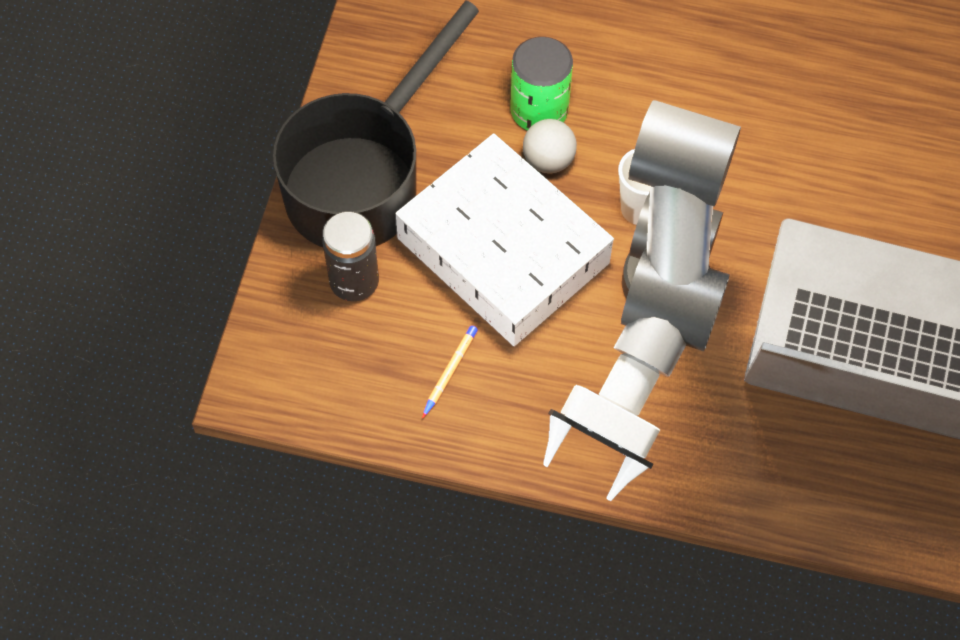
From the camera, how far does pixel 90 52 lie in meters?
3.21

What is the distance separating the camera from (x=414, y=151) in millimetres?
1910

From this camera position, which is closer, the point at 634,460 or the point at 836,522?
the point at 634,460

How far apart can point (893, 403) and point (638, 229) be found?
1.108 feet

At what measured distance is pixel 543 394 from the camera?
6.146 feet

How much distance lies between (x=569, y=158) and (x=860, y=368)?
488mm

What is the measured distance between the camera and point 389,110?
193.9 cm

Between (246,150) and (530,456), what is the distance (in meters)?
1.45

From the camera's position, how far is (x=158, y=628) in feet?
8.80

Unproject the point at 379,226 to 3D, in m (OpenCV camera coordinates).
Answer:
(-0.120, -0.112, 1.921)

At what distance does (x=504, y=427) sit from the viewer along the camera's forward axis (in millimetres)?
1855

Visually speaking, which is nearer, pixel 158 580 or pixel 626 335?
pixel 626 335

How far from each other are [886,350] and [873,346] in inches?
0.61

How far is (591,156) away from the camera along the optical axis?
202.0cm

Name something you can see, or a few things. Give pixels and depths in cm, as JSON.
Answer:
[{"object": "ball", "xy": [549, 146], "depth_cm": 195.4}, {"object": "box", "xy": [504, 239], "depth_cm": 189.5}]

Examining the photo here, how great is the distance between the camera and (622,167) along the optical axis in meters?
1.92

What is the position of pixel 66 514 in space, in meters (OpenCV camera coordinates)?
(-0.712, 0.335, 2.770)
